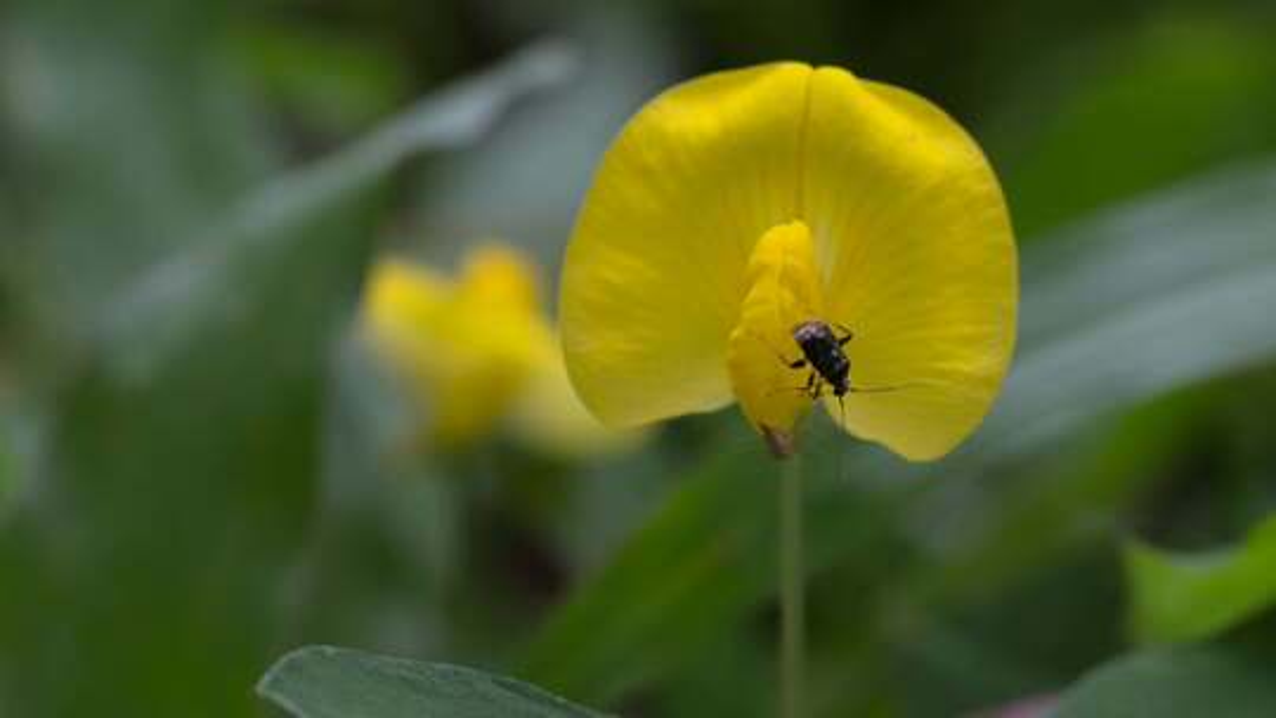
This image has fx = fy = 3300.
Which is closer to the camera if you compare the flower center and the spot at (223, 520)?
the flower center

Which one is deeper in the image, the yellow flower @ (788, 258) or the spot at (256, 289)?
the spot at (256, 289)

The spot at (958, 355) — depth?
roughly 11.0 centimeters

